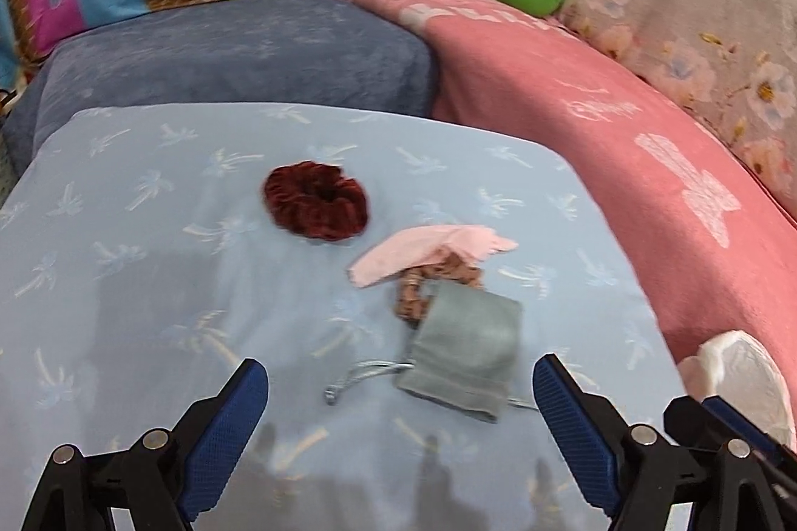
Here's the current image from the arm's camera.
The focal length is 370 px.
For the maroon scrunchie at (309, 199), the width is 8.2 centimeters.
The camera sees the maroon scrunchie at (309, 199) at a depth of 26.4 centimeters.
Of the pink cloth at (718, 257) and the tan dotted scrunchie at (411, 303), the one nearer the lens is the tan dotted scrunchie.
